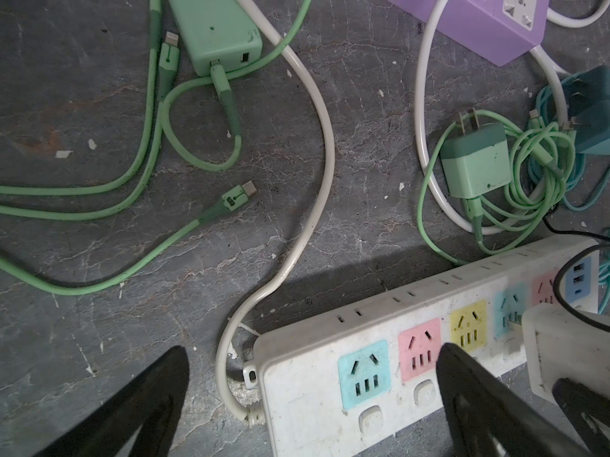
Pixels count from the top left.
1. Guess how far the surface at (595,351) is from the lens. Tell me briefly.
Close to 134 millimeters.
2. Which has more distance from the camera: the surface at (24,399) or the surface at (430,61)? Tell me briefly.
I'd go with the surface at (430,61).
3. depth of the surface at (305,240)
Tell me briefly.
The depth is 172 millimeters.
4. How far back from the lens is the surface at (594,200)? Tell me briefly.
Close to 262 millimeters.
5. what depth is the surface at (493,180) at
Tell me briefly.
Looks like 189 millimeters.
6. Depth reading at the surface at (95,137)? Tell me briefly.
Estimated at 144 millimeters.
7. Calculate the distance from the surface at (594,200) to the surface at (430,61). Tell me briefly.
Approximately 238 millimeters.
